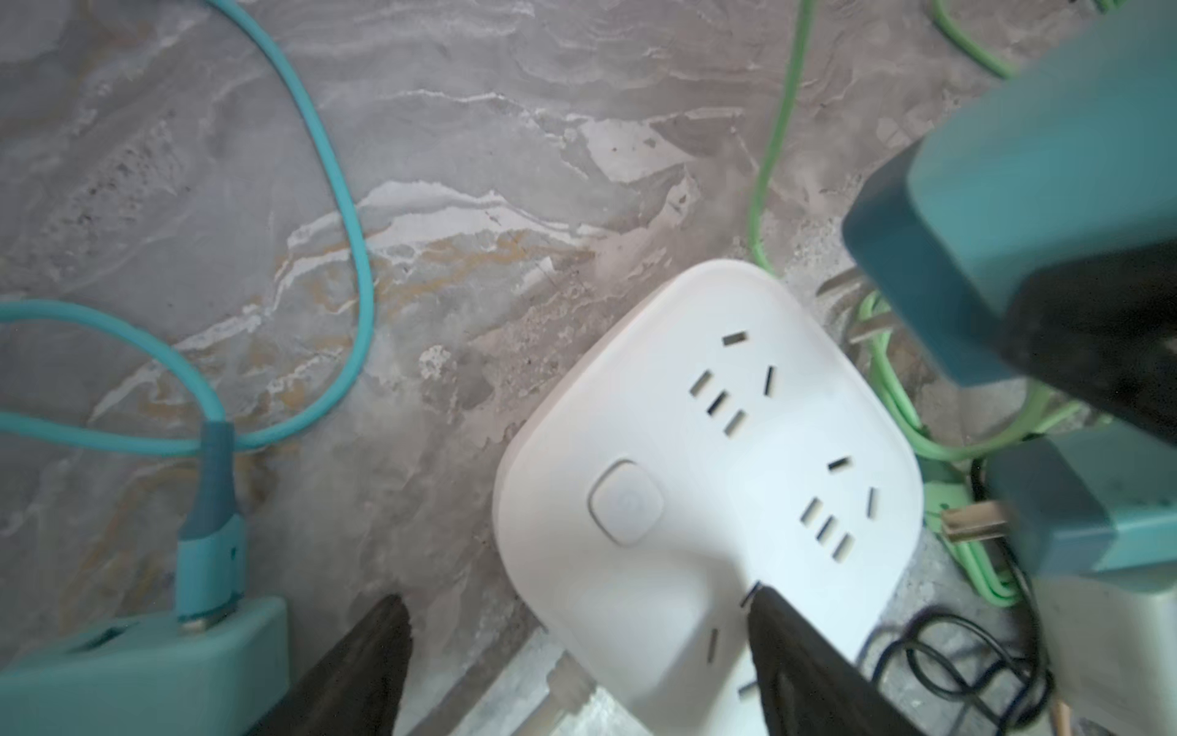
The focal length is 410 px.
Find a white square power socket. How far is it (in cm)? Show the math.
Pixel: (700, 478)
Edge pixels: (559, 643), (864, 380)
Size in pixels = √((864 − 559)² + (643 − 380)²) = 403 px
Physical size ≈ 9.8 cm
Distance = focal length × physical size / size in pixels = 410 × 9.8 / 403 = 10.0 cm
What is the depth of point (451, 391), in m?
0.115
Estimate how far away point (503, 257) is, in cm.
12.1
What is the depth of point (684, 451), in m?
0.096
